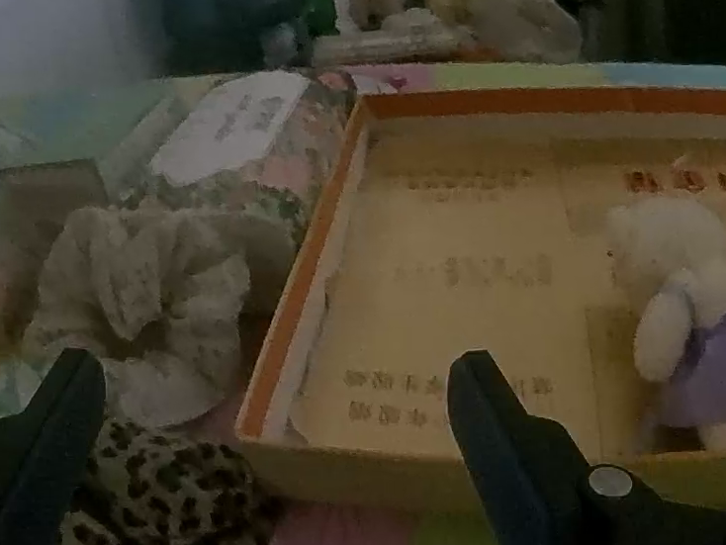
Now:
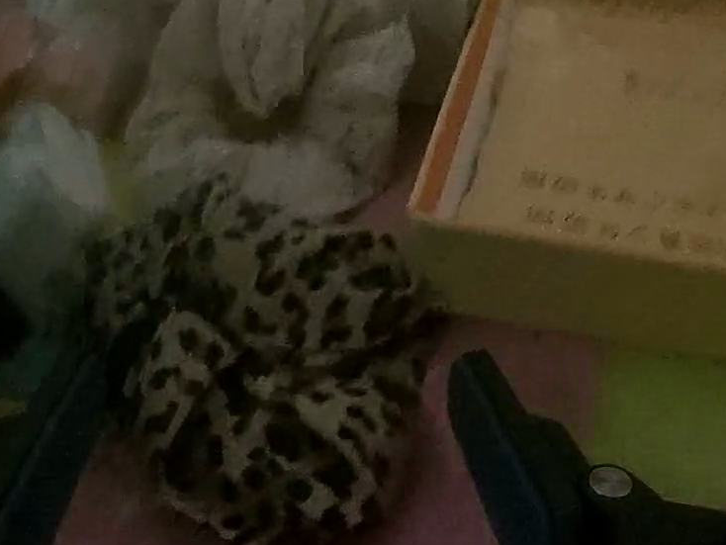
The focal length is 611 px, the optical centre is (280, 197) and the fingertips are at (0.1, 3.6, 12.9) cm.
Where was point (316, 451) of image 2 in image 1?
out of view
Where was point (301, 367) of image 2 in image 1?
out of view
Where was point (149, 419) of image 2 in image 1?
out of view
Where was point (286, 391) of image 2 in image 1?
out of view
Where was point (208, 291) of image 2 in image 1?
[93, 495]
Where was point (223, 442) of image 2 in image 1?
out of view
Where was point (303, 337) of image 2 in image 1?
[166, 527]
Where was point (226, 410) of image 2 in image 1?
out of view
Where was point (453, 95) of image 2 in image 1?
[281, 315]
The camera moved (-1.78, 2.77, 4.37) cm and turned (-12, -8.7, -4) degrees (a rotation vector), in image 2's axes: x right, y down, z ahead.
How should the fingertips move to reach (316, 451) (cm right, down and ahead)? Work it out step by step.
Match in image 1: out of view, so can't triangulate
Depth by eye ≈ 11.3 cm
Right of the camera ≈ 0.7 cm
Down from the camera ≈ 5.0 cm
Offset = (right, down, depth) − fingertips = (0.7, 5.0, 11.3) − (0.1, 3.6, 12.9) = (0.6, 1.4, -1.6) cm
Between the fingers? yes
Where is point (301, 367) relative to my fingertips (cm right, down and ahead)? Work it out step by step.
Match in image 1: out of view, so can't triangulate
Depth by eye ≈ 12.9 cm
Right of the camera = (x − centre x) × depth ÷ focal length = (301 − 280) × 12.9 ÷ 611 = 0.4 cm
Down from the camera = (y − centre y) × depth ÷ focal length = (367 − 197) × 12.9 ÷ 611 = 3.6 cm
Offset = (right, down, depth) − fingertips = (0.4, 3.6, 12.9) − (0.1, 3.6, 12.9) = (0.3, 0.0, 0.0) cm
Between the fingers? yes
